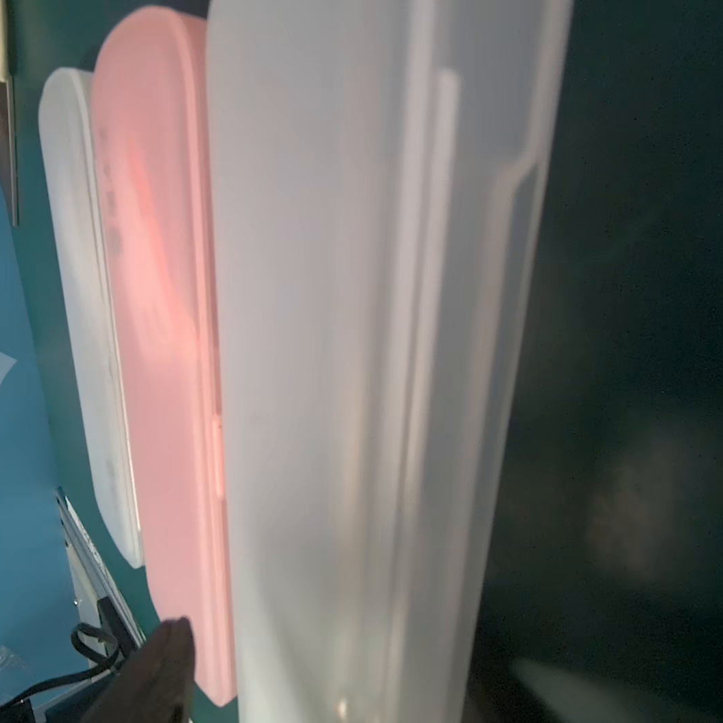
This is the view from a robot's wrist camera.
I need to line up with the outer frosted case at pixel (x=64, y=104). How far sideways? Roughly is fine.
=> It's 101 mm left.
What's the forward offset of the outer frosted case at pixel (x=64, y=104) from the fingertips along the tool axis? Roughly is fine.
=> Around 148 mm to go.
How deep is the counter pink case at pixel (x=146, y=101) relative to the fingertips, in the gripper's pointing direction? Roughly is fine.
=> 72 mm ahead.
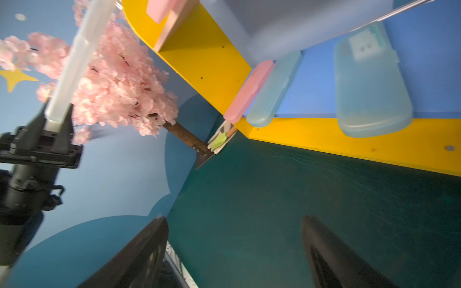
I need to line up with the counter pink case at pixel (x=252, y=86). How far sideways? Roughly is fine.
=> It's 55 mm right.
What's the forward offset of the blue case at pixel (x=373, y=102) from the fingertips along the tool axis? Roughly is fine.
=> Around 148 mm to go.
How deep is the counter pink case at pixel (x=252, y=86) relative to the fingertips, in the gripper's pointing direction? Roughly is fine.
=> 428 mm ahead.
